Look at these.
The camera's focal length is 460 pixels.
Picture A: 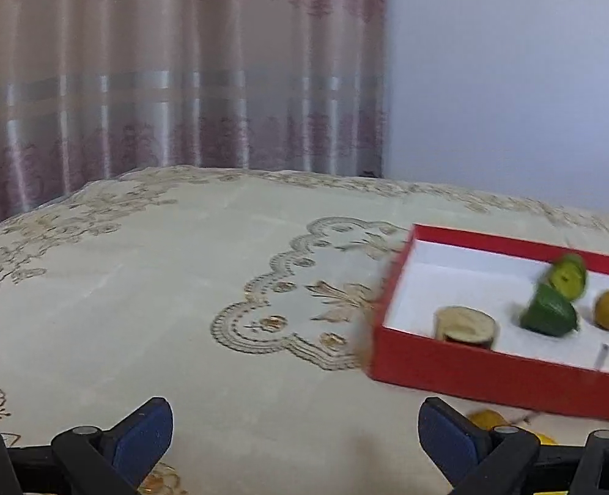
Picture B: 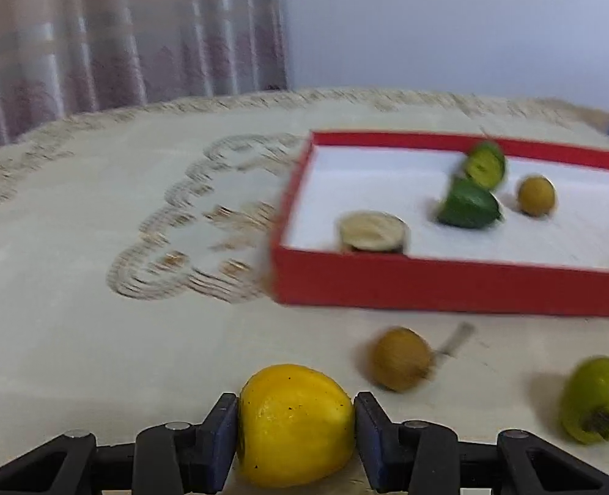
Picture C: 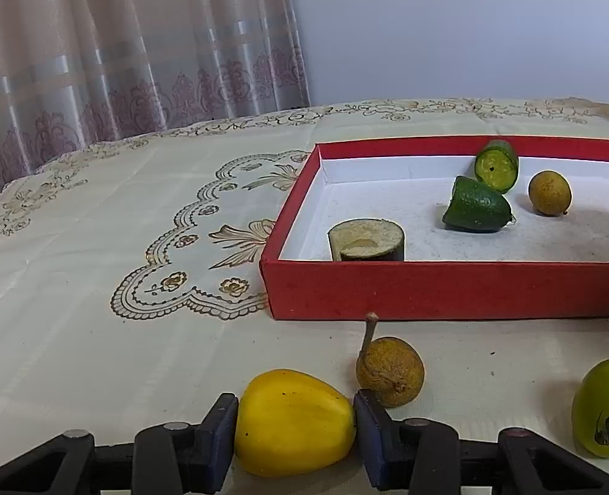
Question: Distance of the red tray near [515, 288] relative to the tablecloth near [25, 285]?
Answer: Around 32.7 centimetres.

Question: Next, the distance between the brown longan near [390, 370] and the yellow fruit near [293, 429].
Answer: About 4.4 centimetres apart.

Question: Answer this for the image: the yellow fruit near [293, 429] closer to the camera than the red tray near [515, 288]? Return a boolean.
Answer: true

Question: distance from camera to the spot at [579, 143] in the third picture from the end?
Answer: 108.2 centimetres from the camera.

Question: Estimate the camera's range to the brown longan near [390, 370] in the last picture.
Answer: 15.5 centimetres or so.

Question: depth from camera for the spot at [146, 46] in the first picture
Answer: 85.0 centimetres from the camera.

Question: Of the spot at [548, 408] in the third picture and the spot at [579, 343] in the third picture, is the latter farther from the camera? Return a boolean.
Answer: true

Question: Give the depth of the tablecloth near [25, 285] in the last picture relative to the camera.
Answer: That's 30.2 centimetres.

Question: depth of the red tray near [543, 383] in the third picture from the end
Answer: Somewhere near 20.5 centimetres.

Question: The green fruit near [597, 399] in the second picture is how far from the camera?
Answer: It's about 13.7 centimetres away.

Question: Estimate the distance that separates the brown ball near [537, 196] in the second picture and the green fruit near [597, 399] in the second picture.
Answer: Around 18.7 centimetres, point to point.

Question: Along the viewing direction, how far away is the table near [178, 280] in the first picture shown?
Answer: Depth: 35.9 centimetres.

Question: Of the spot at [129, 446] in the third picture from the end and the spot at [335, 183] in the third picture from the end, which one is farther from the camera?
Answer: Farther: the spot at [335, 183] in the third picture from the end

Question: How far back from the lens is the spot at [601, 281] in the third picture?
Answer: Maybe 17.6 centimetres.

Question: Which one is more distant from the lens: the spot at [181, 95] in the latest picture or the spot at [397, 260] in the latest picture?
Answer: I'd go with the spot at [181, 95] in the latest picture.

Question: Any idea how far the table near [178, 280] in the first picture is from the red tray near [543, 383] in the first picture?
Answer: Close to 27.6 centimetres.

